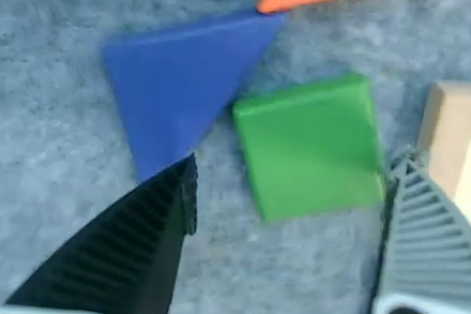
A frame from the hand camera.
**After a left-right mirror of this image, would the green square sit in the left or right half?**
Left.

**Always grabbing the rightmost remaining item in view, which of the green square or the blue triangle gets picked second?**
The blue triangle.

